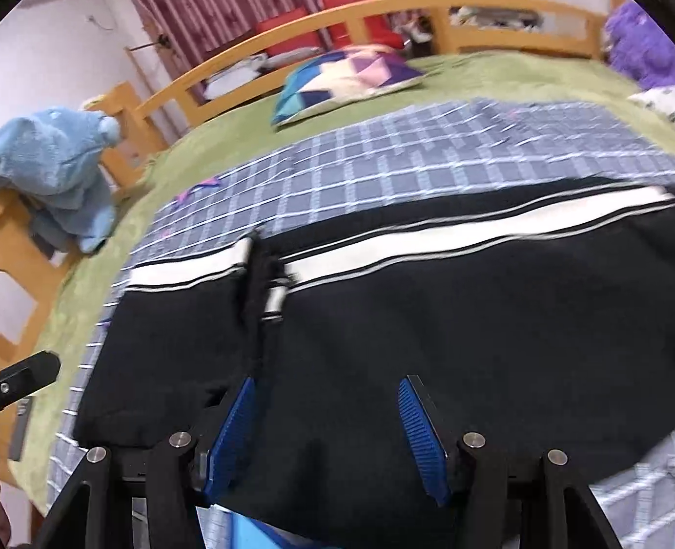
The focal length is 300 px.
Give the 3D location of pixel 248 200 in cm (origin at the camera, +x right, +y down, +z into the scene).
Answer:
(-12.4, -10.6, 40.5)

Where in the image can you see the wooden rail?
[2,222]

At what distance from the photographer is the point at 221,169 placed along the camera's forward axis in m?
0.590

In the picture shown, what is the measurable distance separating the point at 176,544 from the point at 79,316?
0.620 meters

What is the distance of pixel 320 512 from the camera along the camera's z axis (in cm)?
13.3

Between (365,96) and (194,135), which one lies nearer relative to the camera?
(365,96)

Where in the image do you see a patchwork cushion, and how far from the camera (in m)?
(346, 84), 0.584 m

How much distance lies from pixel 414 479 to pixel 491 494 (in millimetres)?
103

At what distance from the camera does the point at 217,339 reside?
0.771ft

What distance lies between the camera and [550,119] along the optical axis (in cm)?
35.6

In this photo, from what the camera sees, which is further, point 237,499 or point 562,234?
point 562,234

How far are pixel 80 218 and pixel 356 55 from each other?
826 millimetres

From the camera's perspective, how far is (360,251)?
0.883 feet

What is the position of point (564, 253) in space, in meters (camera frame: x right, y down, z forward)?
(0.176, -0.021, 0.186)

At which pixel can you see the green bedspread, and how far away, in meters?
(234,143), 0.692 meters

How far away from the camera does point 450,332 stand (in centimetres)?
18.8

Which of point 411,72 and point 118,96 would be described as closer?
point 411,72

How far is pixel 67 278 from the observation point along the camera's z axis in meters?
0.558

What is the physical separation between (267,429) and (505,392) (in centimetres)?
15.4

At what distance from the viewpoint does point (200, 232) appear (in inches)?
15.89
